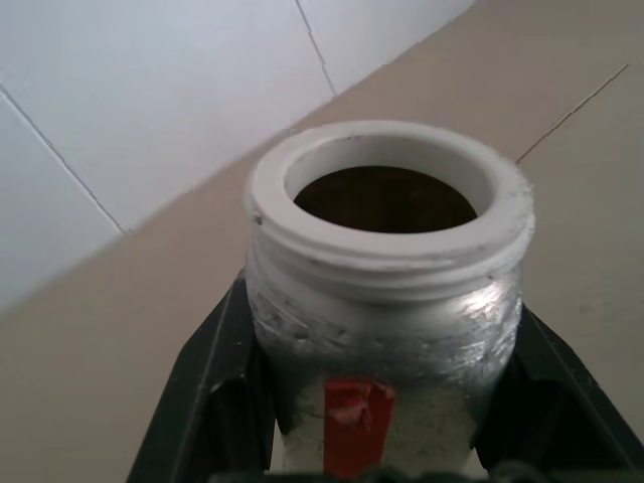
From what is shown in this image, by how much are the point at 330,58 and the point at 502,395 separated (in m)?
0.676

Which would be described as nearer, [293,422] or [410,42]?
[293,422]

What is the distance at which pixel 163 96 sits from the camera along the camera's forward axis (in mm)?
540

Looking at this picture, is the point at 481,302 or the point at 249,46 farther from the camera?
the point at 249,46

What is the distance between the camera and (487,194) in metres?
0.061

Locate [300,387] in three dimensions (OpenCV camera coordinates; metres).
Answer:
(-0.004, 0.023, 0.062)

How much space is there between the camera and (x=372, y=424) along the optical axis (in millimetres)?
61

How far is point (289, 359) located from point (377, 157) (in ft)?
0.122

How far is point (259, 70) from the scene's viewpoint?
597 mm

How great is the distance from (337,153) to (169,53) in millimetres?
561

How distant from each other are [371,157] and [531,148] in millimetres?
313

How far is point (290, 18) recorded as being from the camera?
1.964 feet

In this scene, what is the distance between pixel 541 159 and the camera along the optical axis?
0.311 metres

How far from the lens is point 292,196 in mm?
65

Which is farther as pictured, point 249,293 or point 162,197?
point 162,197

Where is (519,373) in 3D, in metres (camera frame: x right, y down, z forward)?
(0.031, 0.020, 0.061)

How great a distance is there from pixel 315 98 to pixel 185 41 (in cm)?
21.8

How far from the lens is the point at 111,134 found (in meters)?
0.521

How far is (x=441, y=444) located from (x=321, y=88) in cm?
66.4

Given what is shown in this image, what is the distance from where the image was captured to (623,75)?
0.366 meters

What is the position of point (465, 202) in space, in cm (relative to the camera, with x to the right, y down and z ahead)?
(2.4, -0.7, 6.6)
